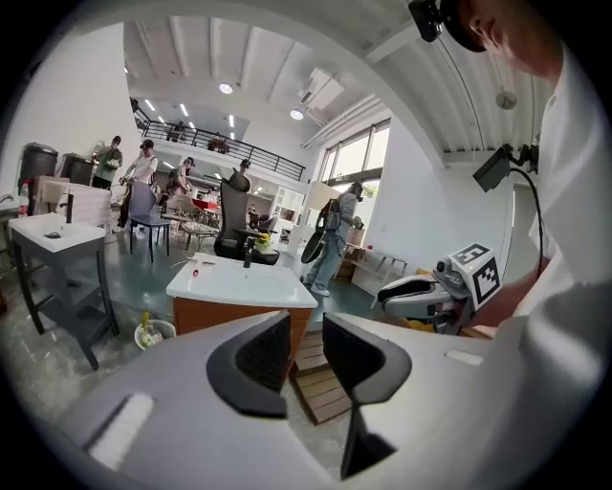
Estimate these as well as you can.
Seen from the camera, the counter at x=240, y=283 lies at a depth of 605 millimeters.
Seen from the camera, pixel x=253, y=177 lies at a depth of 5860 millimeters.
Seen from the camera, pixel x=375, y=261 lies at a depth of 2454 millimeters.
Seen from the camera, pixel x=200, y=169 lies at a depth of 5463 millimeters.
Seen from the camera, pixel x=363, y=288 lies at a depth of 2515 millimeters.
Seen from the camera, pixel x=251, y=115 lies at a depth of 4952 millimeters.
